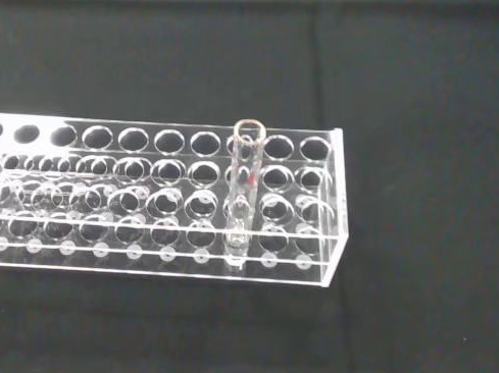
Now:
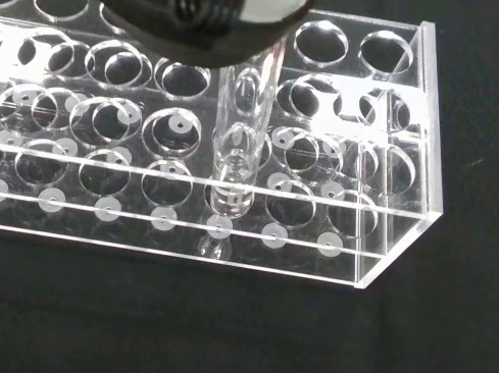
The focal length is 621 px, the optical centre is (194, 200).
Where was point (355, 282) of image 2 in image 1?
[321, 283]
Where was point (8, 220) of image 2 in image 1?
[110, 266]
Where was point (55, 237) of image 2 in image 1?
[137, 273]
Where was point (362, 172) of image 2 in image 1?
[314, 216]
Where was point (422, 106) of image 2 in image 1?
[337, 177]
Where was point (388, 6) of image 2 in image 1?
[330, 108]
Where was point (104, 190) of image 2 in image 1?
[165, 241]
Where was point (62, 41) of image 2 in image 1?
[136, 162]
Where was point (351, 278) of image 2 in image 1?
[319, 280]
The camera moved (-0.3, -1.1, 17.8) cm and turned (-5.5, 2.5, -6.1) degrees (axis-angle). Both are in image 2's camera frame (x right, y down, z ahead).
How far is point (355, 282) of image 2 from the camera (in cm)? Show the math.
In image 1: (321, 283)
Lens distortion: small
Corrected for the turn = (321, 283) rotated by (5.5, -2.5, 6.1) degrees = (286, 234)
Disparity in x = 286 - 355 = -69 px
Pixels from centre = 286 - 194 = 92 px
Depth = (focal length × move right - pixels from centre × move ahead) / disparity = (621 × (-0.3) - 92 × 17.8) / (-69) = (-186.3 - 1637.6) / (-69) = -1823.9 / (-69) = 26.4 cm
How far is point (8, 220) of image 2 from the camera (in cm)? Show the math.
In image 1: (110, 266)
Lens distortion: small
Corrected for the turn = (110, 266) rotated by (5.5, -2.5, 6.1) degrees = (79, 196)
Disparity in x = 79 - 8 = 71 px
Pixels from centre = 79 - 194 = -115 px
Depth = (focal length × move right - pixels from centre × move ahead) / disparity = (621 × (-0.3) - (-115) × 17.8) / 71 = (-186.3 - (-2047)) / 71 = 1860.7 / 71 = 26.2 cm
